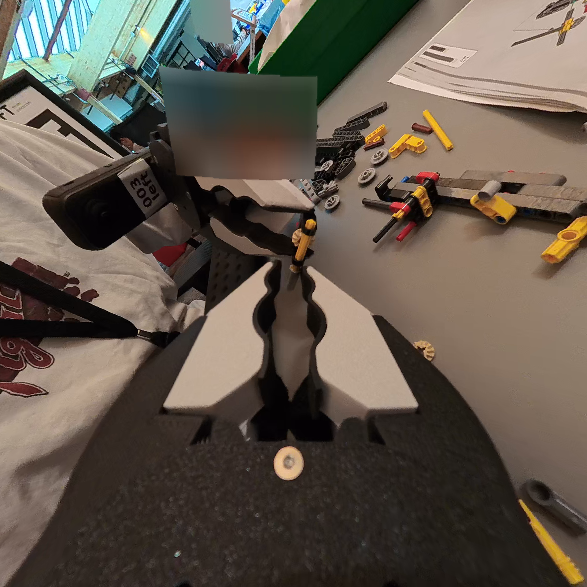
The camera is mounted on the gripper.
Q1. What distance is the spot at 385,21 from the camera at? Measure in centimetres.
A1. 37.8

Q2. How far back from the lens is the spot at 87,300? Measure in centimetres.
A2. 25.0

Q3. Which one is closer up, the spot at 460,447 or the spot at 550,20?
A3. spot at 460,447

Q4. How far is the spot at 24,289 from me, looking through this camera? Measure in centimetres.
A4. 21.2

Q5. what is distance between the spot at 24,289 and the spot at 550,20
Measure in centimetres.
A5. 47.4

